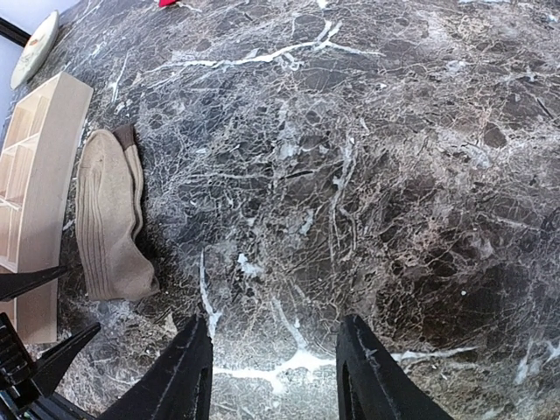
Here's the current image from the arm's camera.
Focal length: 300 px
- Hooking the tan sock @ column 119, row 273 and towing it rightward across the picture would take it which way, away from the centre or toward the centre?
= toward the centre
- Splitting the photo into two halves along a vertical line through the gripper, is the tan sock @ column 119, row 273 missing from the right or left part?
= right
- Is the strip of image to the left of the wooden tray @ column 38, row 157 wider than the strip to its right?
= no
